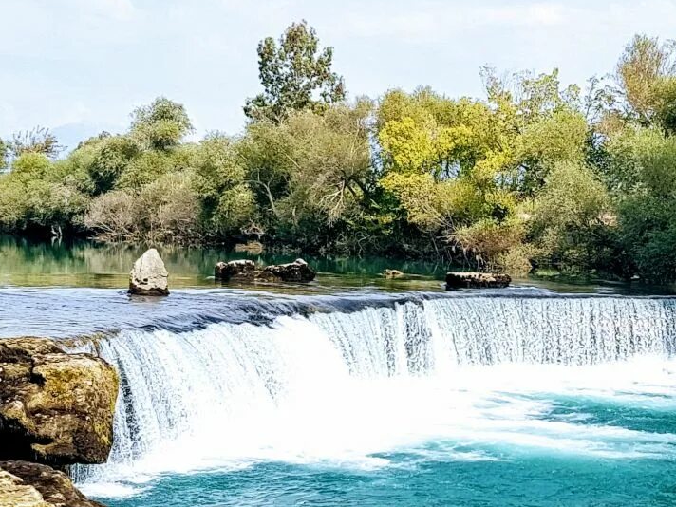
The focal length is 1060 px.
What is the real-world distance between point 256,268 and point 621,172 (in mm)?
15967

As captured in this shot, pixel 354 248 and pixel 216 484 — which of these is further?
pixel 354 248

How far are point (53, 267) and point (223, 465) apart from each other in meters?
25.7

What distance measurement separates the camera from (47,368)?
34.0 ft

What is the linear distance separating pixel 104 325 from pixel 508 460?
22.2 feet

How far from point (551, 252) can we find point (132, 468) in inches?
1165

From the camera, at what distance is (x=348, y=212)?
5450cm

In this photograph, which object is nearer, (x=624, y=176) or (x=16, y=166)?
(x=624, y=176)

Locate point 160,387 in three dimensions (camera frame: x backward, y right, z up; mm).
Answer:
(-14730, -2305, -1813)

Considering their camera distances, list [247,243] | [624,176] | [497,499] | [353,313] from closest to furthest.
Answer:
[497,499]
[353,313]
[624,176]
[247,243]

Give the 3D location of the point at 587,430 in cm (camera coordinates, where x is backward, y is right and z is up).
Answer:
(-1565, 379, -270)

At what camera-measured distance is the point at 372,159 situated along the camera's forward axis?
54.6 metres

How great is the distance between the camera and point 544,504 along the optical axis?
37.8 feet

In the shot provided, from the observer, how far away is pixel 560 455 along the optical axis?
13.9 m

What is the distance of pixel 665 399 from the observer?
18512 mm

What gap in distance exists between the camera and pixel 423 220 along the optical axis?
4778 centimetres

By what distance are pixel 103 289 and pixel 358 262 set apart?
2238 centimetres

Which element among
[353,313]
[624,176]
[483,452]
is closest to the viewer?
[483,452]

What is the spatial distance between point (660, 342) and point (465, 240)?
22.2 metres

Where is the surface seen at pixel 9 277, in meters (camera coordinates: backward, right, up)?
(-30.23, -8.53, -0.70)

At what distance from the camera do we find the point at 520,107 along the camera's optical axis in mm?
47863

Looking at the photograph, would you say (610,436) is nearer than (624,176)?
Yes

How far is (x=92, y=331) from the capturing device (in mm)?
15790
